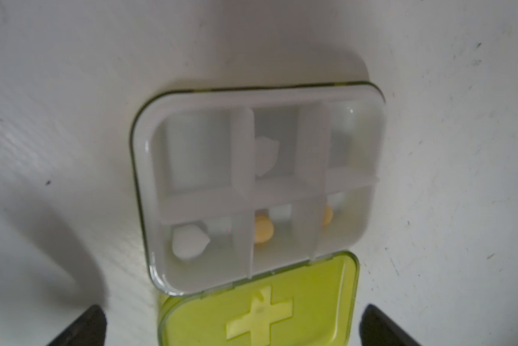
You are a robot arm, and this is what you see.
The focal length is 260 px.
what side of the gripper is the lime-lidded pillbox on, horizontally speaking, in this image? right
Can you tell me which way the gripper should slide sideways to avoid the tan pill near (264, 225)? left
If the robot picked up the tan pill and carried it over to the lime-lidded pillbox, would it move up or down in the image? down
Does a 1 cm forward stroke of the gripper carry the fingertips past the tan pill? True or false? false
